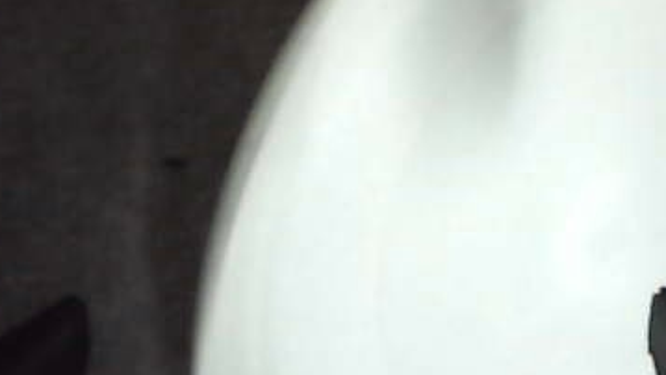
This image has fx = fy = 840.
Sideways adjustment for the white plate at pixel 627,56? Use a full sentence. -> The lateral shift required before the jaws line up with the white plate at pixel 627,56 is 5.2 centimetres to the right.
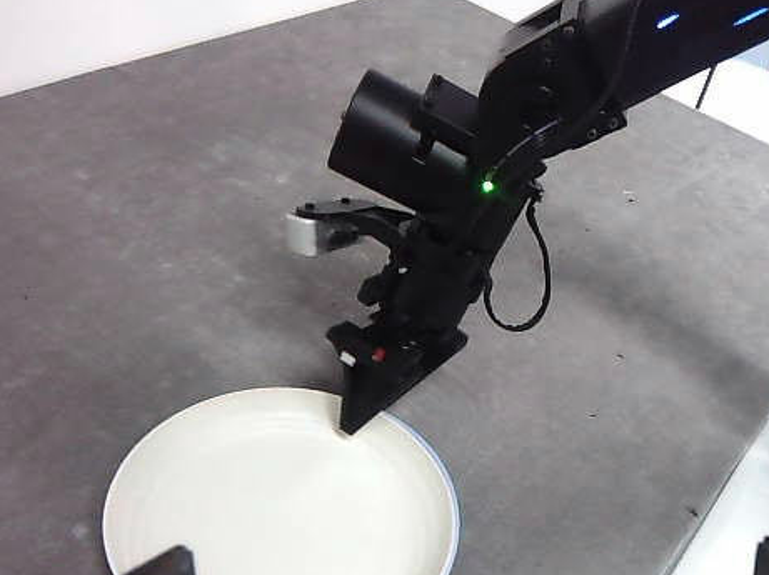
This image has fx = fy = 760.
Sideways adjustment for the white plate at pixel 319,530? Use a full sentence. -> The lateral shift required before the jaws line up with the white plate at pixel 319,530 is 10.2 centimetres to the left.
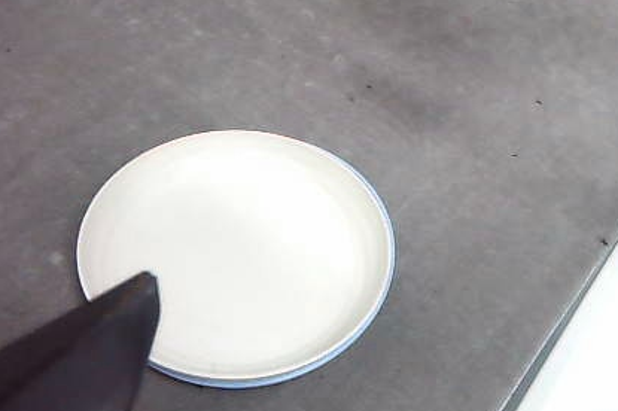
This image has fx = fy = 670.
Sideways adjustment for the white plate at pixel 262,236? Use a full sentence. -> The lateral shift required before the jaws line up with the white plate at pixel 262,236 is 11.0 centimetres to the left.
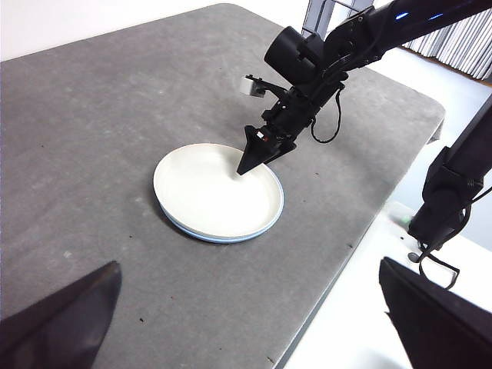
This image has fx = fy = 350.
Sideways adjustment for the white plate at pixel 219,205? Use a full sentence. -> The lateral shift required before the jaws line up with the white plate at pixel 219,205 is 5.2 centimetres to the left.
